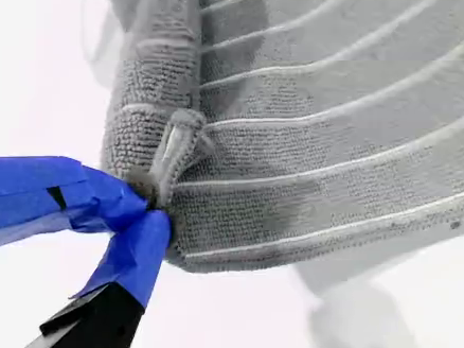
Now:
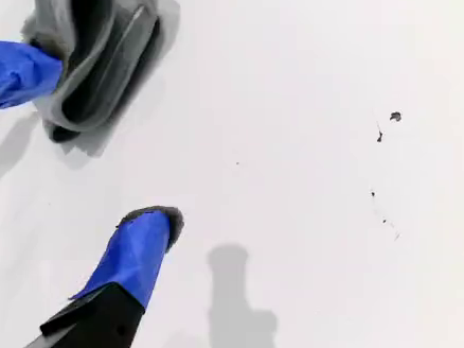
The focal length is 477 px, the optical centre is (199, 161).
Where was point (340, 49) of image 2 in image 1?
out of view
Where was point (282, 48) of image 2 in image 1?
out of view
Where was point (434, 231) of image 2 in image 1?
out of view
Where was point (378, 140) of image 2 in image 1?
out of view
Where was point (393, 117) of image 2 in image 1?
out of view
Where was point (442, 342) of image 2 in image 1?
out of view
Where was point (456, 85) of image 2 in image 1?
out of view
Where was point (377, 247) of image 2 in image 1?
out of view
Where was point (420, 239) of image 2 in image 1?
out of view
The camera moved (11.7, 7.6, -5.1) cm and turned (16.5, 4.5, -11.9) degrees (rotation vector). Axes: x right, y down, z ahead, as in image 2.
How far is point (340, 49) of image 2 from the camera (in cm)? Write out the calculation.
In image 1: out of view, so can't triangulate
Depth by eye ~ 16.8 cm
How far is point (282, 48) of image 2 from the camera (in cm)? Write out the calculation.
In image 1: out of view, so can't triangulate
Depth by eye ~ 18.6 cm
